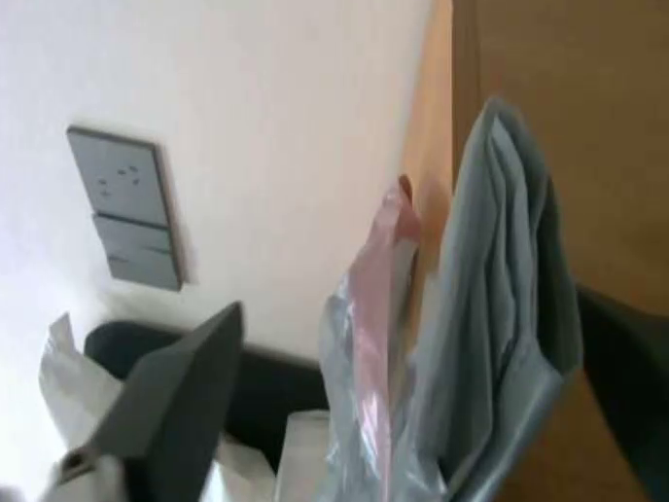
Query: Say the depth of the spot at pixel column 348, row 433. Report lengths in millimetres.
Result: 164 millimetres
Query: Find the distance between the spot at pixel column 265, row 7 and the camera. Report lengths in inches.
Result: 14.0 inches
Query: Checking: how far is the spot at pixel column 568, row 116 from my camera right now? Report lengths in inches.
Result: 7.5 inches
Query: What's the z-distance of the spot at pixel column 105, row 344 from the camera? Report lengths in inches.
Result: 25.6 inches
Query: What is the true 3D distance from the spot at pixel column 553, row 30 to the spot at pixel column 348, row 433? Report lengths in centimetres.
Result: 17.2 centimetres
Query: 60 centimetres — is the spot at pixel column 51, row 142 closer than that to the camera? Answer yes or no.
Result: Yes
